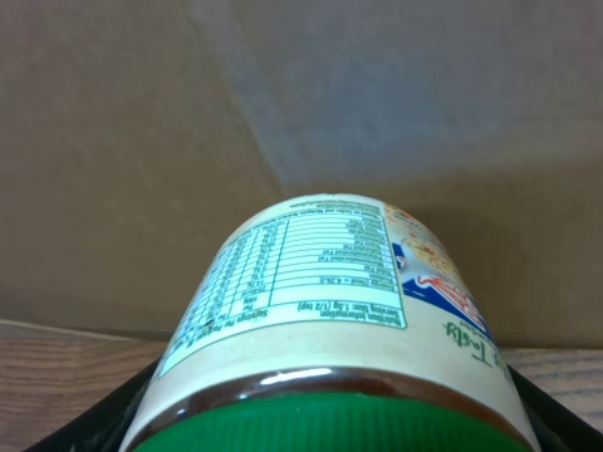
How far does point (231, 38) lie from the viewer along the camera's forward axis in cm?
13.4

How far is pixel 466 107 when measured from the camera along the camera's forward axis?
0.125m

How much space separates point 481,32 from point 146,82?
11.8 cm

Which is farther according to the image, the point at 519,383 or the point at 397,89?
the point at 397,89

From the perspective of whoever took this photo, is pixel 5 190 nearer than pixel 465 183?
No

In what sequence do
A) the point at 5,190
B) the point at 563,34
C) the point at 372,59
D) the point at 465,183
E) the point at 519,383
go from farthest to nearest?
the point at 5,190
the point at 465,183
the point at 372,59
the point at 563,34
the point at 519,383

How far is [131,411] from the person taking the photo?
2.71 inches

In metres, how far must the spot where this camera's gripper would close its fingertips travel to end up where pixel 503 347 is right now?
0.151

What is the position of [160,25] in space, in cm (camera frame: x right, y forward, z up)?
(-4.7, 13.9, 6.7)

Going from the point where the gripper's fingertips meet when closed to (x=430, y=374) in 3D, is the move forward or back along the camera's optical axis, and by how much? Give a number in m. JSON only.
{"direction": "back", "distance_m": 0.036}

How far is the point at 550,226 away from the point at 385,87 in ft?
0.273

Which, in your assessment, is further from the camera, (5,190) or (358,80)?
(5,190)

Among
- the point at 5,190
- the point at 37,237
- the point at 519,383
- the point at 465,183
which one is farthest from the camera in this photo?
the point at 37,237

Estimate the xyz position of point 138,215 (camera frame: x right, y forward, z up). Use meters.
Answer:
(-0.084, 0.219, 0.006)

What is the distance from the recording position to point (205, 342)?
0.229ft

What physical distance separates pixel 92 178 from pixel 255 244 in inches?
6.00

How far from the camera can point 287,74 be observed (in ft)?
0.450

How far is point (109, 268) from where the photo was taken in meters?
0.268

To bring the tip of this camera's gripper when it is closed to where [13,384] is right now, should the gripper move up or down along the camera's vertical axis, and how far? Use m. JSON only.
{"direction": "down", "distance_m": 0.097}

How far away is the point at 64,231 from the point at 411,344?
0.248 meters

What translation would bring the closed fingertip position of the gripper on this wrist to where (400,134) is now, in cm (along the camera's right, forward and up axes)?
(2.6, 4.5, 6.6)

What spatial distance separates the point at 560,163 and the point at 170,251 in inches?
7.65

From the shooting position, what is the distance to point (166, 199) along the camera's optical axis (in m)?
0.203

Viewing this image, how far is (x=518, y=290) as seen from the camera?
6.89 inches

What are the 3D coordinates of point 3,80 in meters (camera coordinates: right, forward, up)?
(-0.123, 0.179, 0.060)

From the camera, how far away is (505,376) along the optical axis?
0.226ft
